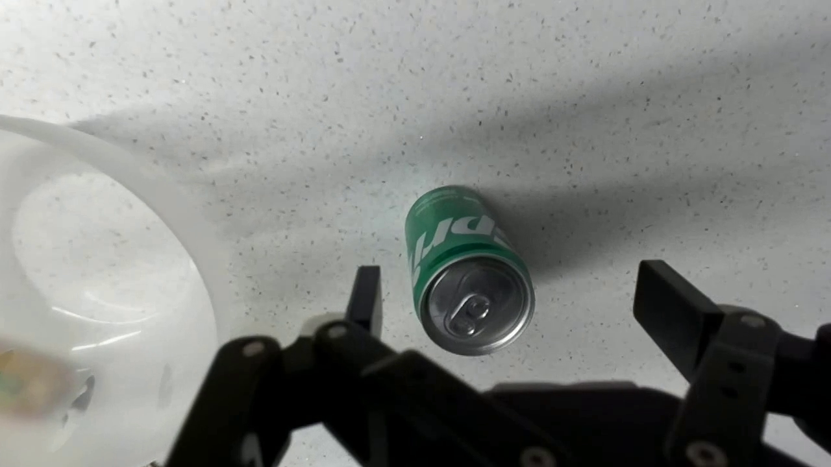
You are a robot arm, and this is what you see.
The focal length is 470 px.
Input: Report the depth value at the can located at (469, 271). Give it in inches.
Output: 8 inches
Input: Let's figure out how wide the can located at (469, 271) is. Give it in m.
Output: 0.05 meters
